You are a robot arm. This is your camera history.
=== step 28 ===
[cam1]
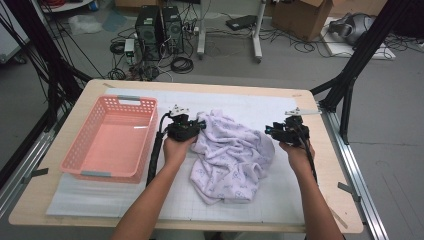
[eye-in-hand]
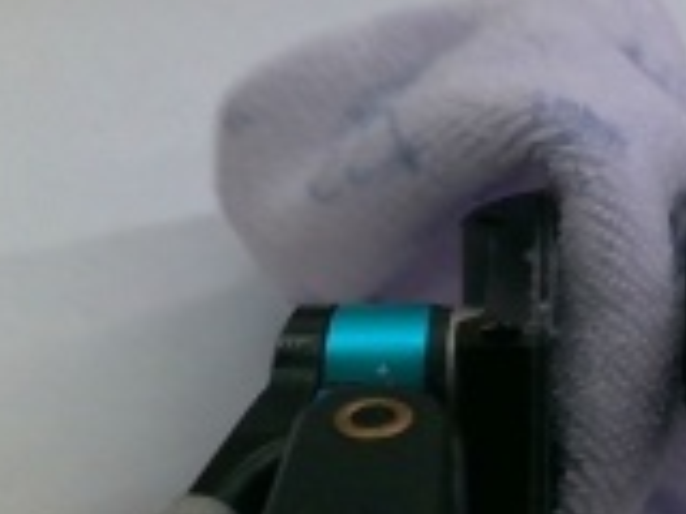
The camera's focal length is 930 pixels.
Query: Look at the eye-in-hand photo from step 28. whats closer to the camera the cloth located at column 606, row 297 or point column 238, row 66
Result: cloth located at column 606, row 297
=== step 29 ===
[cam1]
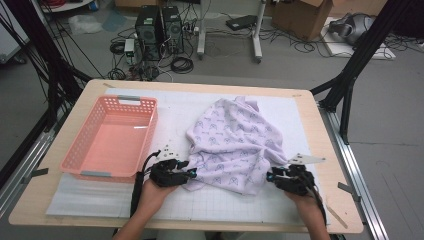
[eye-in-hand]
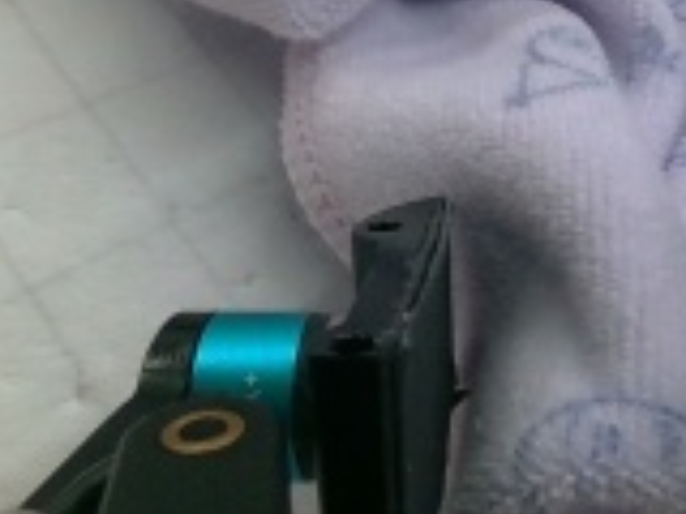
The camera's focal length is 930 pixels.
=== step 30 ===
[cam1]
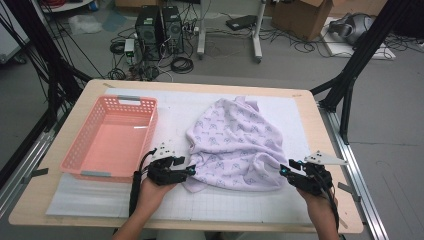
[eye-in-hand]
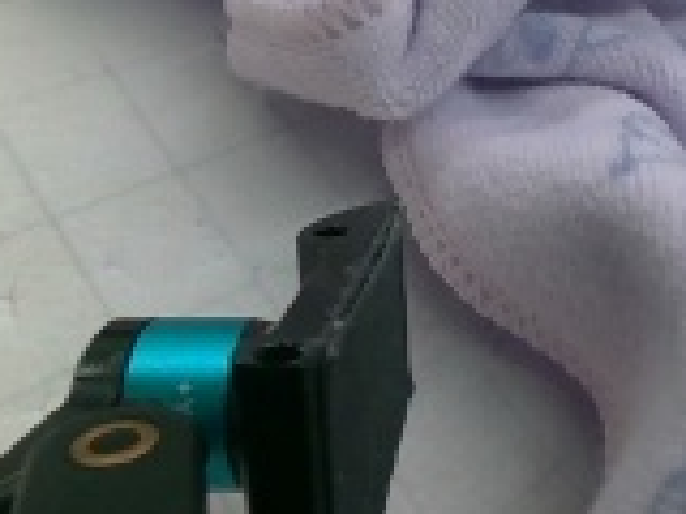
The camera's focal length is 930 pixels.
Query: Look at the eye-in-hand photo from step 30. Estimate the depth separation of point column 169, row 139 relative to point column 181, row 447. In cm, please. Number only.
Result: 8
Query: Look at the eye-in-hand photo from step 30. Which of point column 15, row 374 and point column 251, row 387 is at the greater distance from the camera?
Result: point column 15, row 374
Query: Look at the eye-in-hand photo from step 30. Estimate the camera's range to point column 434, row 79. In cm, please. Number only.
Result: 12
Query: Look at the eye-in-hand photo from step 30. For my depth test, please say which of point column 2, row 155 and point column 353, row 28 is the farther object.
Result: point column 2, row 155
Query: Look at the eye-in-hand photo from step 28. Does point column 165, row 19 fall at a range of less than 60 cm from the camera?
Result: yes
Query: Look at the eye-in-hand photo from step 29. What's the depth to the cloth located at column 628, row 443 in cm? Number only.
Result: 9
